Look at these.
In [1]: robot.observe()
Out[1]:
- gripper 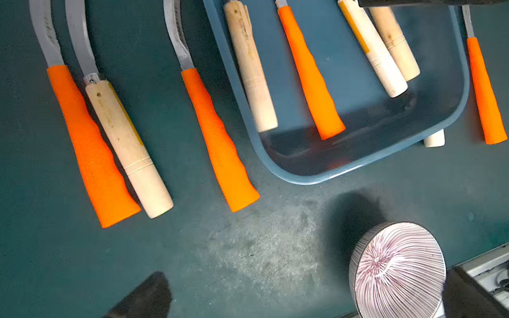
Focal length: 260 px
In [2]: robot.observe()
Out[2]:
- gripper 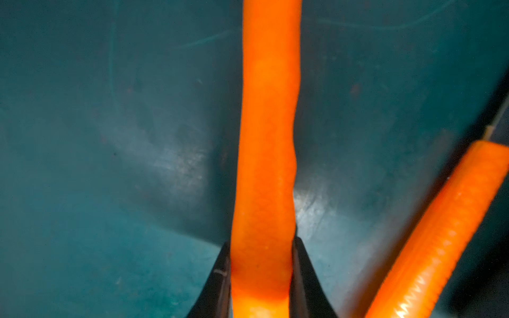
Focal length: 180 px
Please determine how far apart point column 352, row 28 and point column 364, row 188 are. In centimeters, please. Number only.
6.2
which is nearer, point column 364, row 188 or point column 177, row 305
point column 364, row 188
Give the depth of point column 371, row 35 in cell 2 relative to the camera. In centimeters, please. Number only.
6.2
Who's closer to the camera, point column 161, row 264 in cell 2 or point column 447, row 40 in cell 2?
point column 447, row 40 in cell 2
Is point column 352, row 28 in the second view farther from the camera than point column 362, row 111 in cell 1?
No.
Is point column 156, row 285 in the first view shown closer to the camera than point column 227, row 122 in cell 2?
No.
